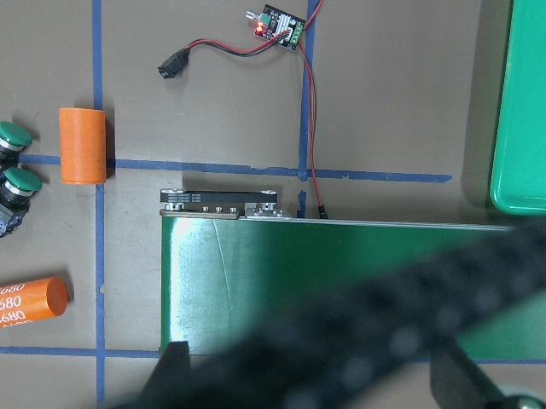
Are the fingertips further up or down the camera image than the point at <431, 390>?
up
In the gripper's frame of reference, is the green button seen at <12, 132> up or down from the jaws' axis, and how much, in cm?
up by 10.7 centimeters
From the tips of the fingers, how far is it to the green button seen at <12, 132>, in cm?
43.2 centimeters
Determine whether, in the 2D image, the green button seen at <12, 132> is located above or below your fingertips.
above
